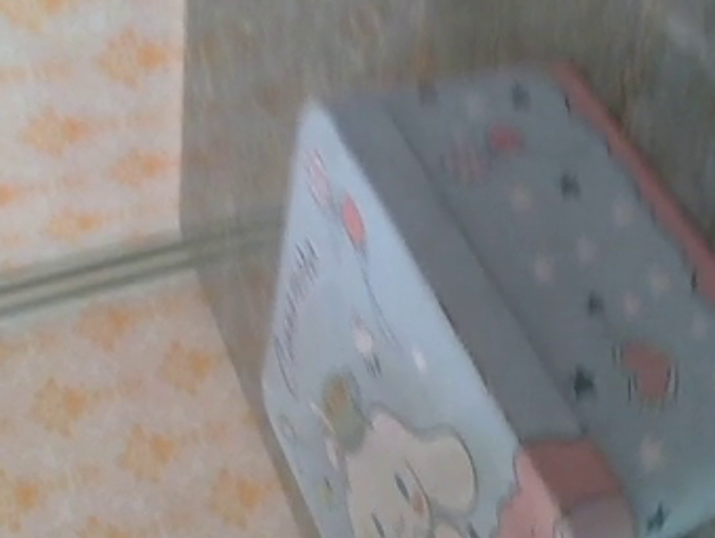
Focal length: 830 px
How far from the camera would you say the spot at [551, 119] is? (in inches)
The spot at [551, 119] sits about 8.3in away.

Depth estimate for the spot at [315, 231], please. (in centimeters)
Somewhere near 22.1cm.

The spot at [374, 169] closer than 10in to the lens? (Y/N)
Y

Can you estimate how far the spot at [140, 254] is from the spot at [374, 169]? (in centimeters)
roughly 70.6cm

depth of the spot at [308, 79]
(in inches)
Depth: 16.0in.

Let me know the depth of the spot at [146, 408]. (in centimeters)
81.1cm, roughly.

